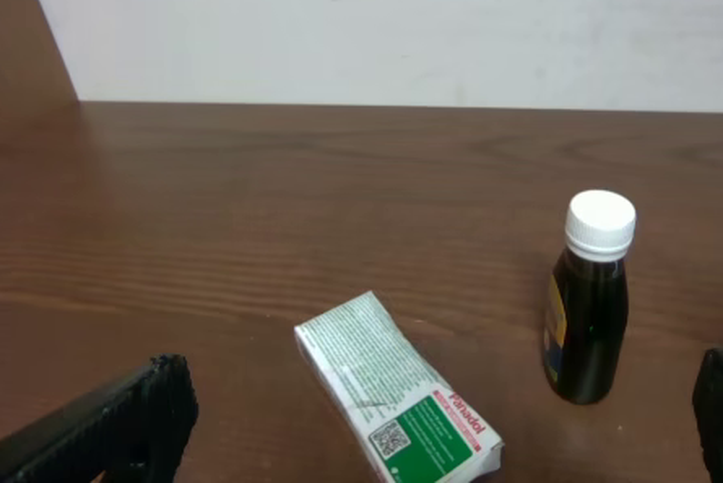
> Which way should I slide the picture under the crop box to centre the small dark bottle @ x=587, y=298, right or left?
Left.
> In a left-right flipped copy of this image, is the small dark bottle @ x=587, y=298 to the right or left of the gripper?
Left.
